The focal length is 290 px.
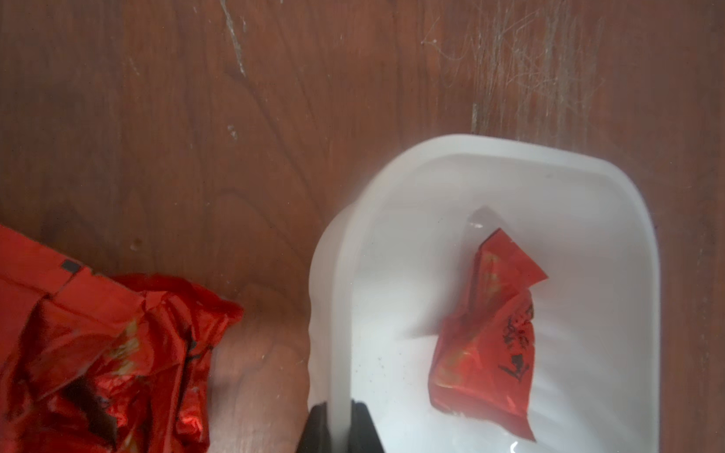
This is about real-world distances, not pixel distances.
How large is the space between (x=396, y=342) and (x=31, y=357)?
0.144 m

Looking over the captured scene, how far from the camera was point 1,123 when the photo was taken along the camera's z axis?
0.337 feet

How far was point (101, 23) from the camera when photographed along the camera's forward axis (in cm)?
11.8

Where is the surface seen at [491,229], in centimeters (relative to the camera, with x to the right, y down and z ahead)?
(7.7, 0.3, 18.5)

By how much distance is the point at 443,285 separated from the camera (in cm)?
17.4

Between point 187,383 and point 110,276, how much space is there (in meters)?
0.053

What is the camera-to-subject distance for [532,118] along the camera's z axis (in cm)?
21.7

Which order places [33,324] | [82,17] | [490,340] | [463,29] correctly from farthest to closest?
1. [463,29]
2. [490,340]
3. [82,17]
4. [33,324]

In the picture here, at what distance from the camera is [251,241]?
13.6 centimetres

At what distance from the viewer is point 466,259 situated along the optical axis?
0.592ft

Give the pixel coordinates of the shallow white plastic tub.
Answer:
(495, 144)

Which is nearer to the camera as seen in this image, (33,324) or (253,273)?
(33,324)

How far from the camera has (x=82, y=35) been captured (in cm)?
11.5

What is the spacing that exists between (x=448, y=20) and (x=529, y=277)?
152 millimetres

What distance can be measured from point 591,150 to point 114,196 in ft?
1.003

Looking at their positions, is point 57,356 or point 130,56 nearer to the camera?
point 57,356

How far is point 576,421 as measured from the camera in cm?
17.6

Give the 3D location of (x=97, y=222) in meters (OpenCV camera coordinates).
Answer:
(-0.109, -0.002, 0.113)
